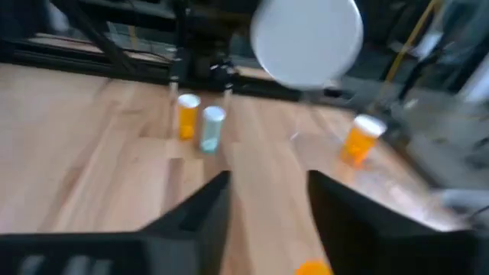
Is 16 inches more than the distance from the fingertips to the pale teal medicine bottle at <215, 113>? yep
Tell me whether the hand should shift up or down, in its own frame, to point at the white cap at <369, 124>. For pointing at the white cap at <369, 124>, the required vertical shift in gripper coordinates is down.
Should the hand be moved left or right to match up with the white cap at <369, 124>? Going by the photo, right.
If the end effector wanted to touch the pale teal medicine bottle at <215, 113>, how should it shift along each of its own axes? Move the gripper 2.2 inches to the left, 1.1 inches down and 8.5 inches forward.
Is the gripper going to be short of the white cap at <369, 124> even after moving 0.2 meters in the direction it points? yep
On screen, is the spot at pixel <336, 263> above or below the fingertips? The spot at pixel <336, 263> appears below the fingertips in the picture.
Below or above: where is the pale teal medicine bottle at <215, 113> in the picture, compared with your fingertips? The pale teal medicine bottle at <215, 113> appears above the fingertips in the picture.
